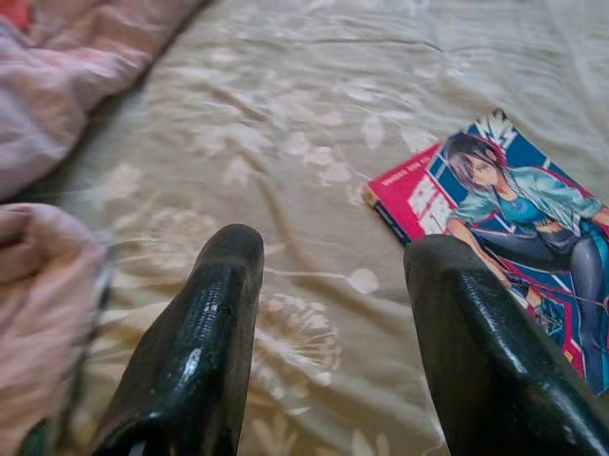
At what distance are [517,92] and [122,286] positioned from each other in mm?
388

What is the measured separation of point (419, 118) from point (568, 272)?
0.176 metres

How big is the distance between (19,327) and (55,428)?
0.071 meters

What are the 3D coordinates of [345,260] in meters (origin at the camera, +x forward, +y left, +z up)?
(0.286, -0.028, -0.024)

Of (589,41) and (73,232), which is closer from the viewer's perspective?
(73,232)

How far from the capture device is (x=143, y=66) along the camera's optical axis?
36.4 cm

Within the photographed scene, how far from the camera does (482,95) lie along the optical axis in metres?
0.362

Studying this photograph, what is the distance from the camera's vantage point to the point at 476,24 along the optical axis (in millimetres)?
409

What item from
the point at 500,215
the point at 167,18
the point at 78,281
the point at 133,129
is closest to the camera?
the point at 78,281

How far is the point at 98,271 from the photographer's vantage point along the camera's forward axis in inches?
10.79

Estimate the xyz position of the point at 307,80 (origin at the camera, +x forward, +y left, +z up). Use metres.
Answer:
(0.370, 0.001, 0.145)

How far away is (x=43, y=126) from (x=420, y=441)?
360mm

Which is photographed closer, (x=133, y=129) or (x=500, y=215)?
(x=500, y=215)

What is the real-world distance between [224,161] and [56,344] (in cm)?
18.1

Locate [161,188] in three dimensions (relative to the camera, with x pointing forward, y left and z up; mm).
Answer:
(314, 122, 34)

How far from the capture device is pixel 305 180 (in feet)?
1.049

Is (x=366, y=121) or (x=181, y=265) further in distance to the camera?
(x=366, y=121)

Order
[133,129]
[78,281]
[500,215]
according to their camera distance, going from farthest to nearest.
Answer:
[133,129] → [500,215] → [78,281]

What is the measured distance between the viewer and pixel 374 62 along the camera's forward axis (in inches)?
15.02

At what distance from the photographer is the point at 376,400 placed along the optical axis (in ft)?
0.832

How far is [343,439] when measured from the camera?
0.255 m

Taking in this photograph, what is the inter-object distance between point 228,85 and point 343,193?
15.9cm

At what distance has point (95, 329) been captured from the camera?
262mm
